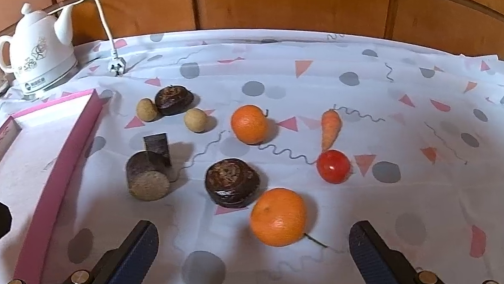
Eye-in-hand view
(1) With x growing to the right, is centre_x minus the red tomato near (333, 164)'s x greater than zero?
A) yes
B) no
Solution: B
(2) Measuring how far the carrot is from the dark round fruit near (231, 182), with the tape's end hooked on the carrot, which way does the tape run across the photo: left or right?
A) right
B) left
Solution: B
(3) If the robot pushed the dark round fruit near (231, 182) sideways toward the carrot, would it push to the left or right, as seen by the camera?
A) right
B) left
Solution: A
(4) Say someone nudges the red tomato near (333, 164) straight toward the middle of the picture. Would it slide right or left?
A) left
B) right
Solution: A
